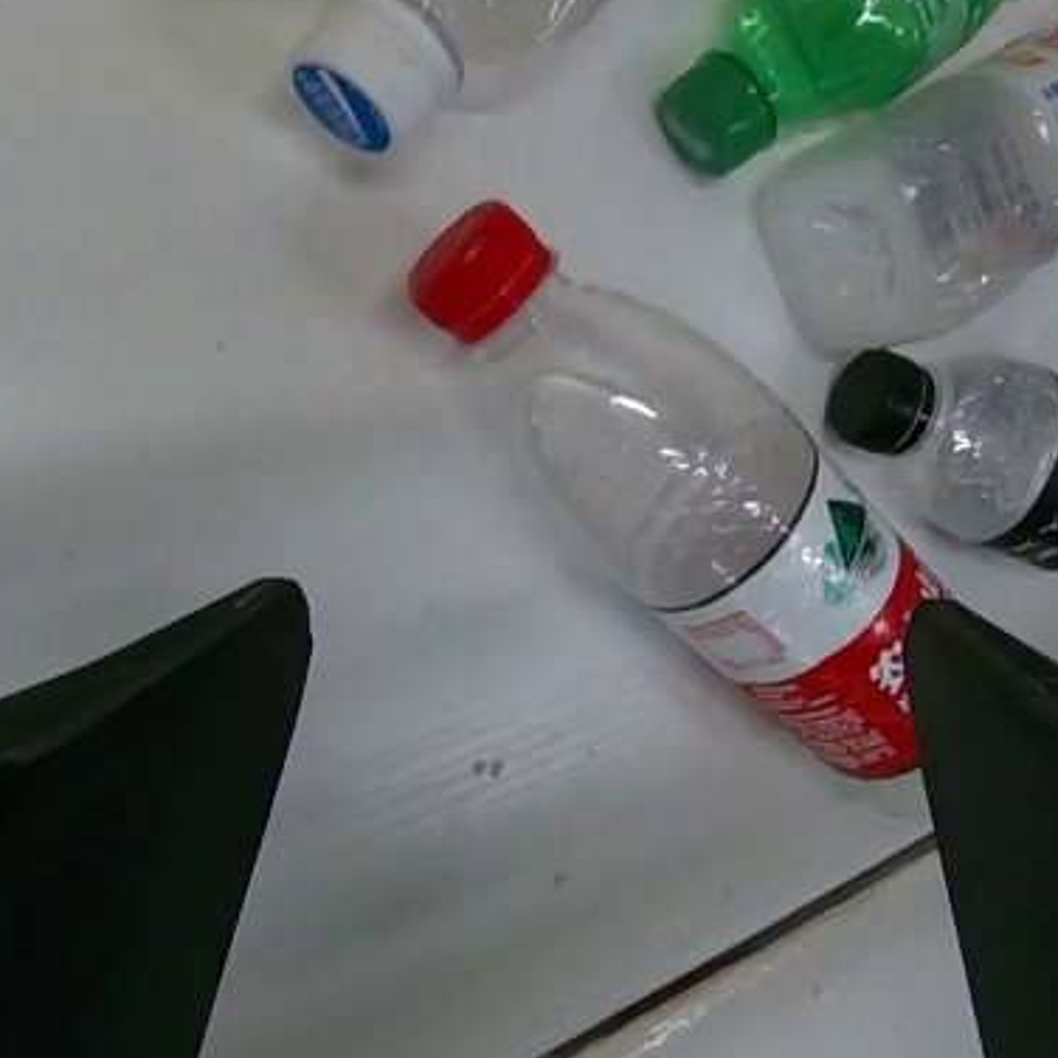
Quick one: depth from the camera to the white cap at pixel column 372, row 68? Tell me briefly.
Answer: 22.9 centimeters from the camera.
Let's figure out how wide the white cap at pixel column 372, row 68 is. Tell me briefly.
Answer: The white cap at pixel column 372, row 68: about 3.3 centimeters.
